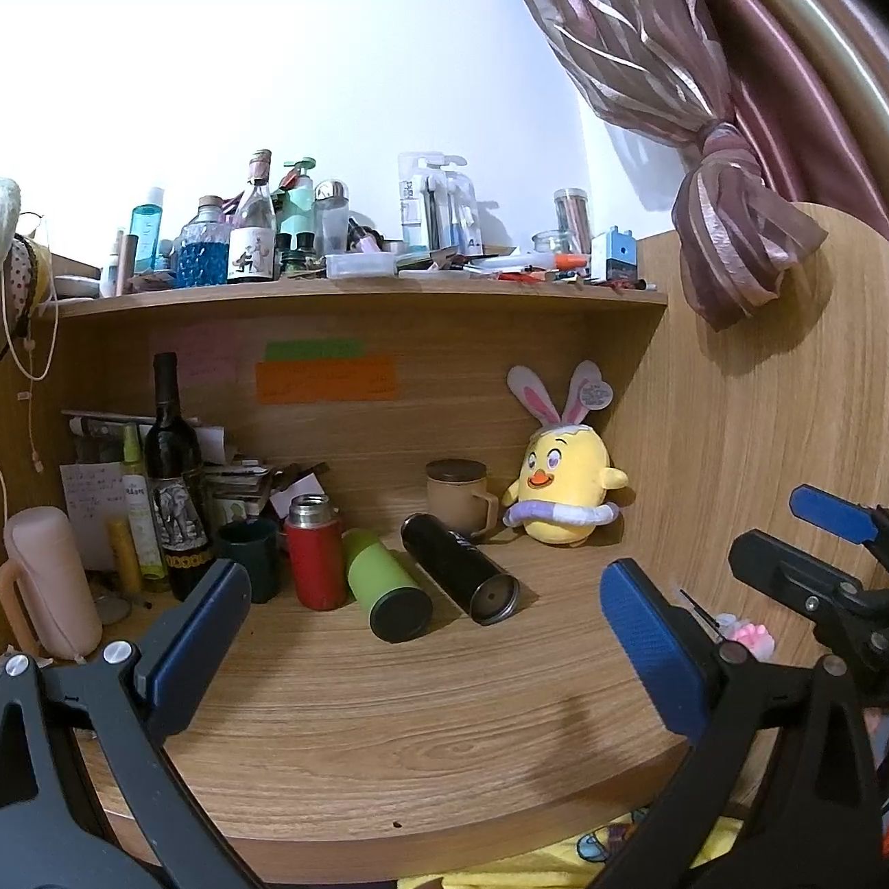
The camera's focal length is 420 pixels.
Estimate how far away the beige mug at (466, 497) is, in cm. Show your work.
Physical span ≈ 9.9 cm
Endpoints: (427, 498), (496, 497)
Span in pixels = sqrt((496 - 427)^2 + (498 - 497)^2) = 69 px
Distance from the camera = focal length * physical span / span in pixels = 420 * 9.9 / 69 = 60.3 cm
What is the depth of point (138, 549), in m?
0.43
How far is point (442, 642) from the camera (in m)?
0.40
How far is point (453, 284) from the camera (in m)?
0.40
